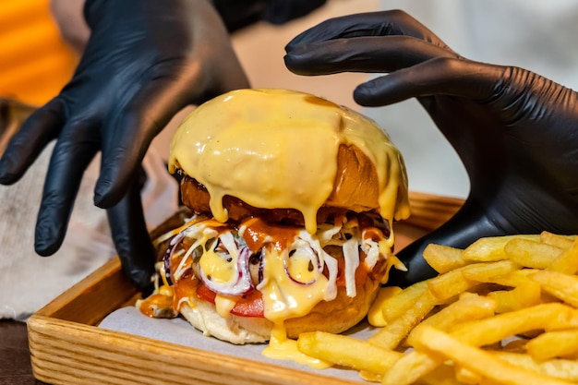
Looking at this picture, how long is the burger top bun at 289,156? Reply in plain English.
Around 116 millimetres long.

Quick check: width of the burger at 278,217? Reply in plain English.
The burger at 278,217: about 124 millimetres.

Looking at the french fry at 346,352, how wide is it? Reply in plain English.
Around 13 millimetres across.

